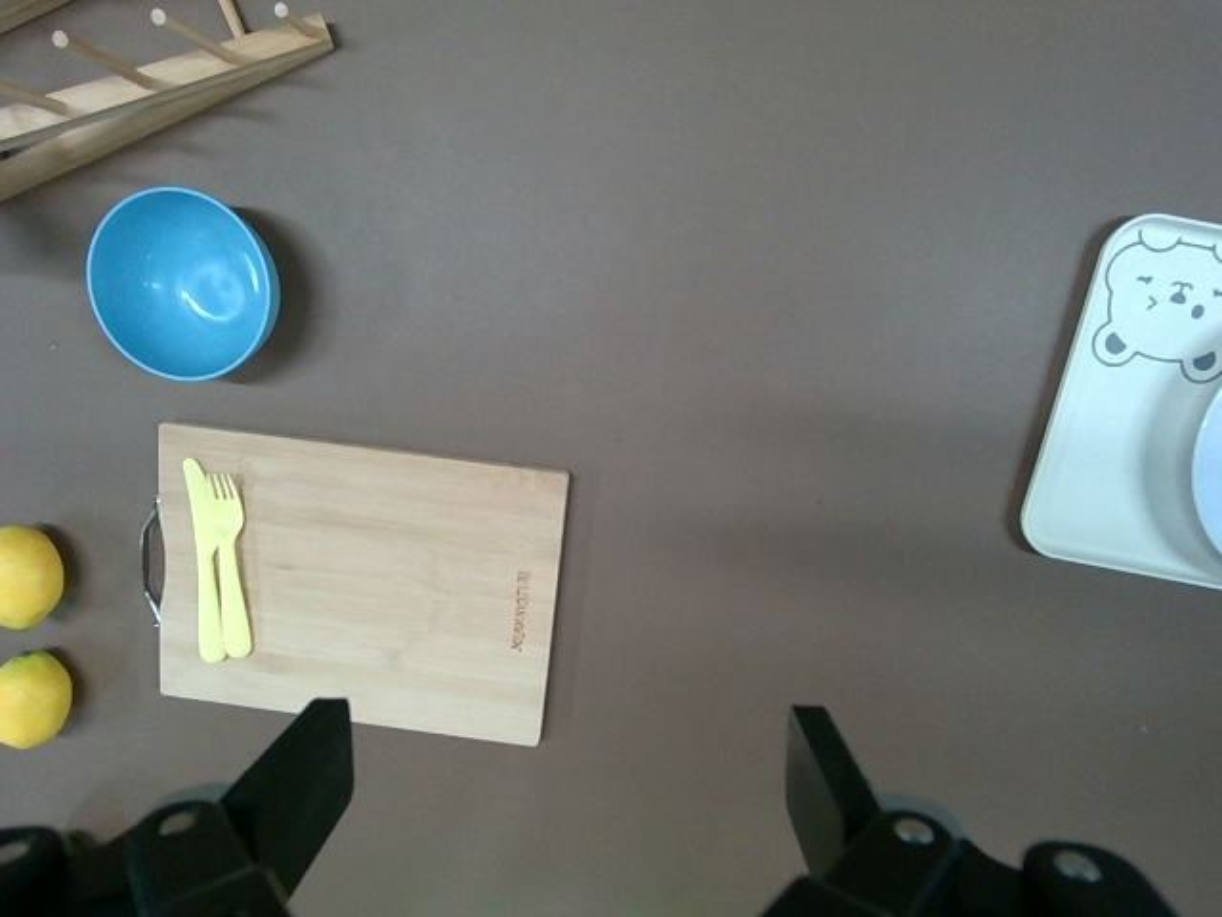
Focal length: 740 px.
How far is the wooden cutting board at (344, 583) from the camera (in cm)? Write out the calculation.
Real size ≈ 32.8 cm
Edge pixels: (164, 561), (554, 609)
Size in pixels = sqrt((554 - 164)^2 + (609 - 561)^2) = 393 px
Depth = focal length * real size / size in pixels = 740 * 32.8 / 393 = 61.8 cm
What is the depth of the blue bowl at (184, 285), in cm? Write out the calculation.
Real size ≈ 12.9 cm
Edge pixels: (118, 346), (242, 222)
Size in pixels = sqrt((242 - 118)^2 + (346 - 222)^2) = 175 px
Depth = focal length * real size / size in pixels = 740 * 12.9 / 175 = 54.5 cm
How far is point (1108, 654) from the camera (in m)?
0.608
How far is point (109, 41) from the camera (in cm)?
54.8
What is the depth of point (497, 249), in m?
0.564
